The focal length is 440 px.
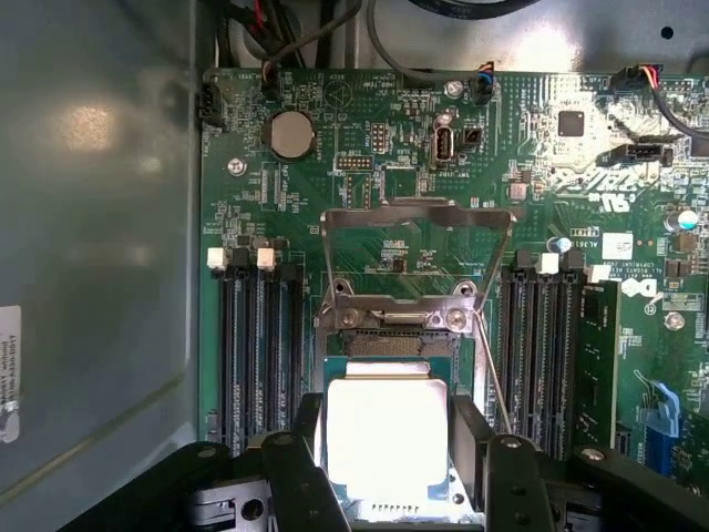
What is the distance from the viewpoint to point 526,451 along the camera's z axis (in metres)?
0.098

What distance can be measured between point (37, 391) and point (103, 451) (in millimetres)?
37

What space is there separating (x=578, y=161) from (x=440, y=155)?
0.208 feet

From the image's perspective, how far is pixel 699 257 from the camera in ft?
0.628

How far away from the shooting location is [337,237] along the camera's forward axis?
7.69 inches

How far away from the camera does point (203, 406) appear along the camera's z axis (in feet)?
0.655

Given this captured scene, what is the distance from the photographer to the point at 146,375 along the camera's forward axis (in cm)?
15.7

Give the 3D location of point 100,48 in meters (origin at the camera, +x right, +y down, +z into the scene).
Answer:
(-0.073, -0.064, 0.123)

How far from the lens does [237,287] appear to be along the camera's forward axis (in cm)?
19.2

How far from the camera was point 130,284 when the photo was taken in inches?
5.70

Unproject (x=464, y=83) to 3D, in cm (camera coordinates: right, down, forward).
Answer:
(4.9, -8.3, 19.1)

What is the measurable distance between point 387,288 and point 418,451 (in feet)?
0.258

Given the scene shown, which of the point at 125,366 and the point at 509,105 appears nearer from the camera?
the point at 125,366

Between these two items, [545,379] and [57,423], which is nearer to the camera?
[57,423]

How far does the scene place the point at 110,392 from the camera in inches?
5.27

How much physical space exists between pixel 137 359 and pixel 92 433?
1.20 inches

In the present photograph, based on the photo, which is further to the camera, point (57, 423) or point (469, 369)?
point (469, 369)

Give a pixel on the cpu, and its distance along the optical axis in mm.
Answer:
(387, 449), 134 mm
